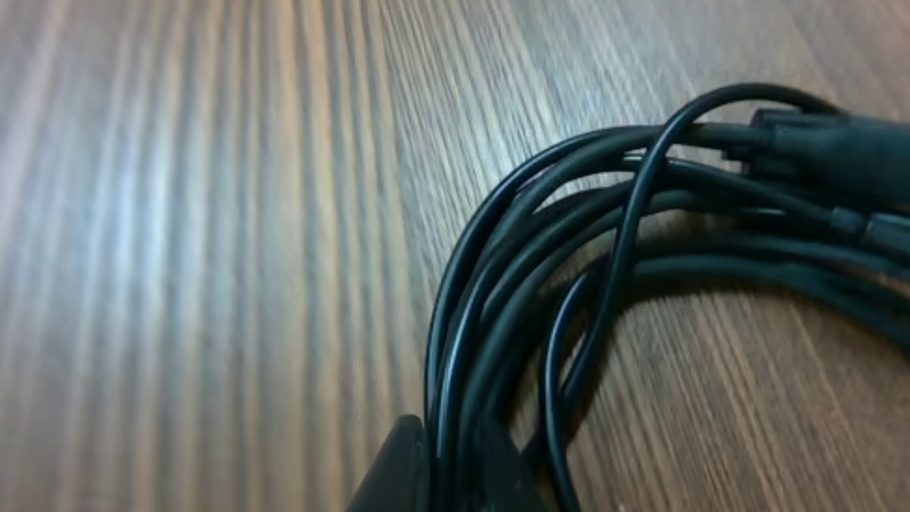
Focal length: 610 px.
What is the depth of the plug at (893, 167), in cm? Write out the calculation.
Real size ≈ 1.4 cm
Endpoints: (888, 201), (900, 124)
Apparent size = √((900 - 888)² + (201 - 124)²) = 78 px
Depth = focal length · real size / apparent size = 610 · 1.4 / 78 = 10.9 cm
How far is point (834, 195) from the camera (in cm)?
11.7
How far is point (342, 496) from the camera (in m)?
0.112
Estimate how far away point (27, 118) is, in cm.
15.8
